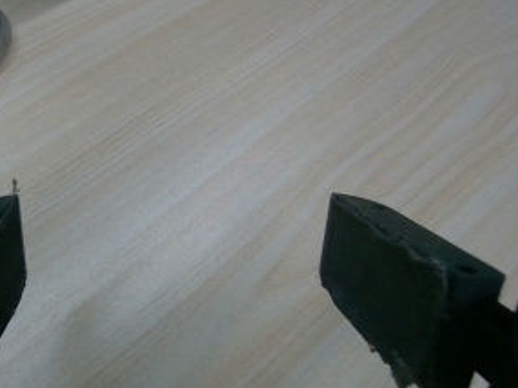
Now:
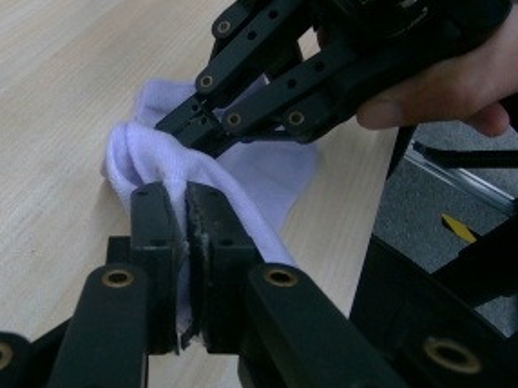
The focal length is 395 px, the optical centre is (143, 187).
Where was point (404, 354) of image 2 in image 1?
on the gripper
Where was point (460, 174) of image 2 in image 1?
out of view
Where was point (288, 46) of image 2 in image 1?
out of view
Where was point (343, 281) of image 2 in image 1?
out of view
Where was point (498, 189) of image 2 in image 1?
out of view
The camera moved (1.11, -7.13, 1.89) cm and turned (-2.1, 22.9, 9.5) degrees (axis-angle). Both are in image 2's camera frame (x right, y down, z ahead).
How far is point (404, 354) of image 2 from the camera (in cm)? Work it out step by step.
Match in image 1: it moves with the camera, so can't triangulate
Estimated depth ≈ 5.6 cm
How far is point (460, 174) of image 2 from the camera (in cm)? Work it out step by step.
Match in image 1: out of view, so can't triangulate
Estimated depth ≈ 124.9 cm
